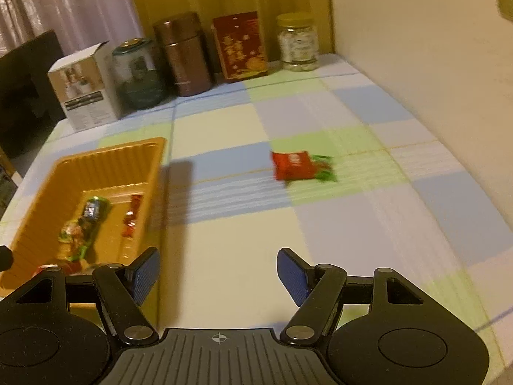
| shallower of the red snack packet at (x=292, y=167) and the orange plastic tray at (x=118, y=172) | the red snack packet |
